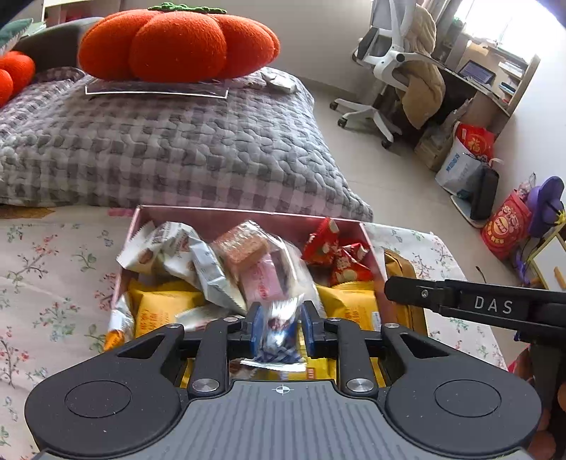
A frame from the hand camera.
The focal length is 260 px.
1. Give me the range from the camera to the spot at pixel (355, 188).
110.9 cm
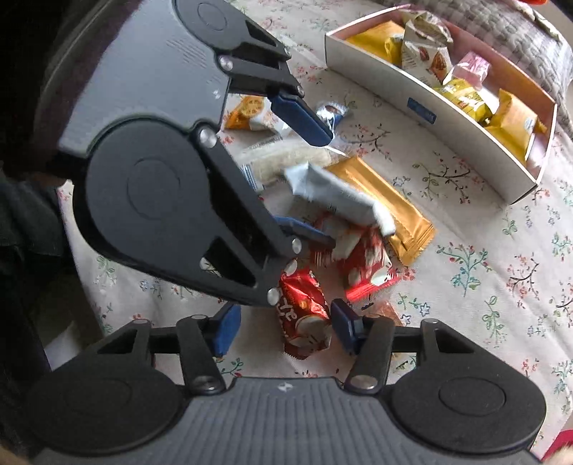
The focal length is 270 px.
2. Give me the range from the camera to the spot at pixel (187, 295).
20.0 cm
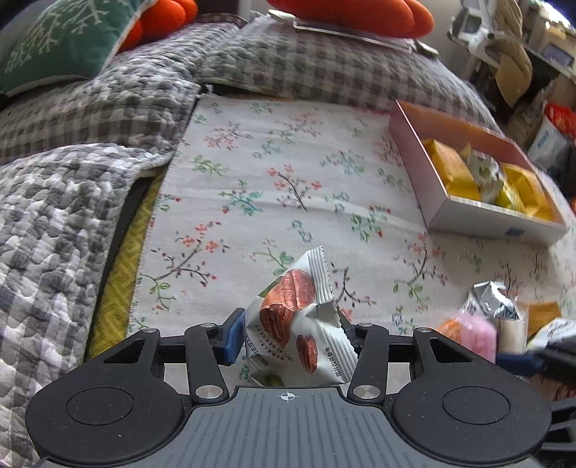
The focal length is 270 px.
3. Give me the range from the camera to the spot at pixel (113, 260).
18.6 cm
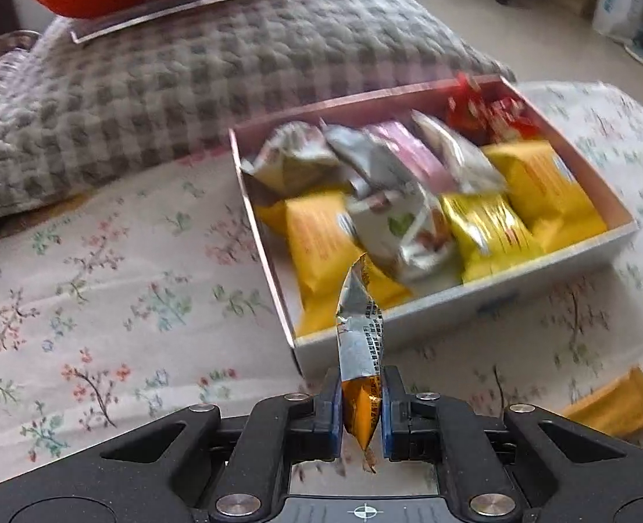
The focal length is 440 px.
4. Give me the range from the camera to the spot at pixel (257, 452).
7.7 cm
